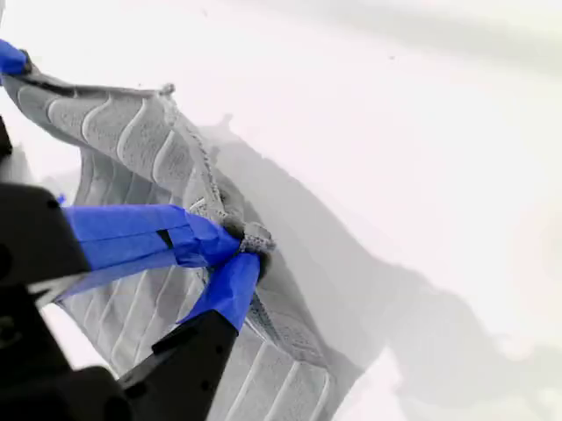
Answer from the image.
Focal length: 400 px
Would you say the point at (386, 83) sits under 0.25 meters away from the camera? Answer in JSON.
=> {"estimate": true}
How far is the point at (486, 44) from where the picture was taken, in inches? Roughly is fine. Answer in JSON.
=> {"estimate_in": 7}
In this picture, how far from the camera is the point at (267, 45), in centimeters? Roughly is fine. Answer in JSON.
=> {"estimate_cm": 23}
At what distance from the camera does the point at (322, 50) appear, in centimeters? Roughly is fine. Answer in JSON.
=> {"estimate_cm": 21}
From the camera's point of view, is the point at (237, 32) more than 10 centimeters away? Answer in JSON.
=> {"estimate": true}
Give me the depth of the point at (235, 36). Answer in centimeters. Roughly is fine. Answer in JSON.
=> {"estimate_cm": 24}
